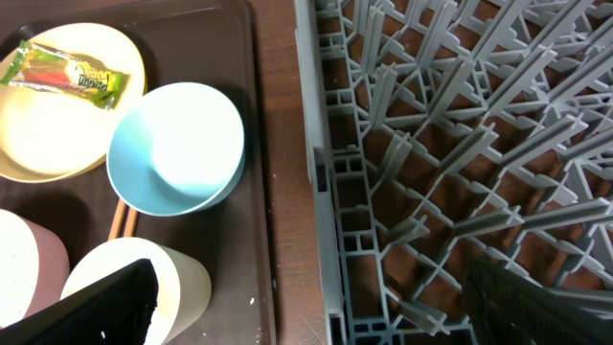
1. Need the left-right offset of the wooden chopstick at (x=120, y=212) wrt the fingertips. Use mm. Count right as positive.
-173
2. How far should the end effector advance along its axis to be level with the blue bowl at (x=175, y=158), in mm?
203
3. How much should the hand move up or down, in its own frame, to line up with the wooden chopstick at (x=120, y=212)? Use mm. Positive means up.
-84
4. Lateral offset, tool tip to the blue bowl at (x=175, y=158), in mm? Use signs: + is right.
-124
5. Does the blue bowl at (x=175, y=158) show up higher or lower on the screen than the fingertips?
higher
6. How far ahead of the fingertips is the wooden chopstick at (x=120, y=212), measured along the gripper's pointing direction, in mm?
174
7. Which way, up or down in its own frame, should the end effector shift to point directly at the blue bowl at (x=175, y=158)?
down
